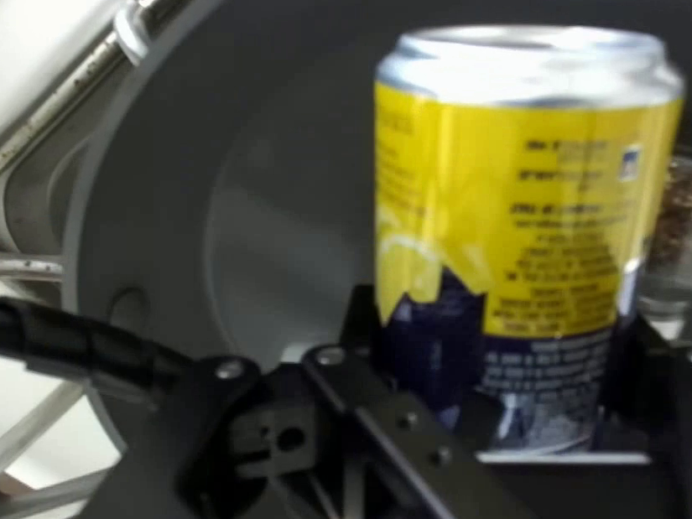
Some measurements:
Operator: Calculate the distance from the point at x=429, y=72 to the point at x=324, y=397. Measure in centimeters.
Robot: About 6.1 cm, straight-line.
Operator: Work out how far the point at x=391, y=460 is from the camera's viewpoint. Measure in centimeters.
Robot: I'd estimate 8.6 cm.
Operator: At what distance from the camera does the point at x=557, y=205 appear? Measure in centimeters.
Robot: It's 10.8 cm away.
